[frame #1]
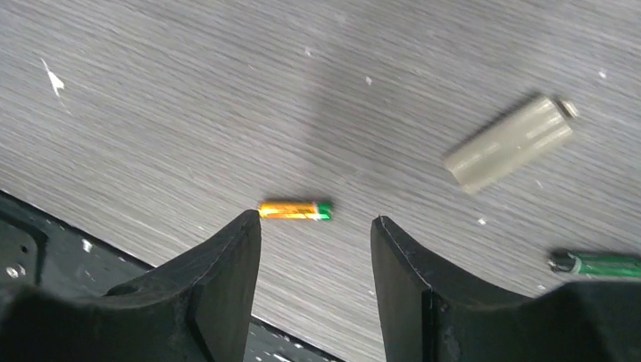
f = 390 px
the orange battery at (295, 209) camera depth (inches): 9
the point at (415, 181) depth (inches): 8
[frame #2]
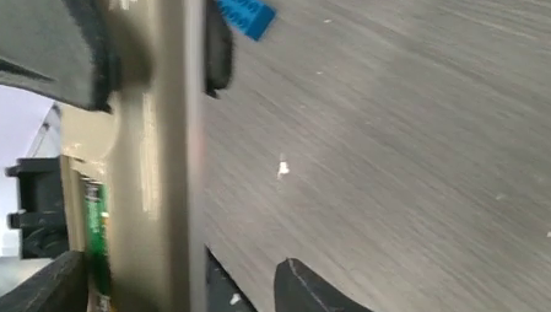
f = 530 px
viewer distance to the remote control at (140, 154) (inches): 4
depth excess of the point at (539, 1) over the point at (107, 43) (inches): 10
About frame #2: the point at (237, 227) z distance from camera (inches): 18
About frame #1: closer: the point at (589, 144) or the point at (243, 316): point at (243, 316)
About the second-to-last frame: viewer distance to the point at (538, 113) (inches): 7
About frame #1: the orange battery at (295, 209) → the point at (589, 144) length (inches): 6
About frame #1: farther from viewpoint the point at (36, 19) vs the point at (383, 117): point at (36, 19)
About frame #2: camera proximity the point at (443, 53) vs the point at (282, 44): point at (443, 53)
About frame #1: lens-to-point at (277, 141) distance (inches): 9
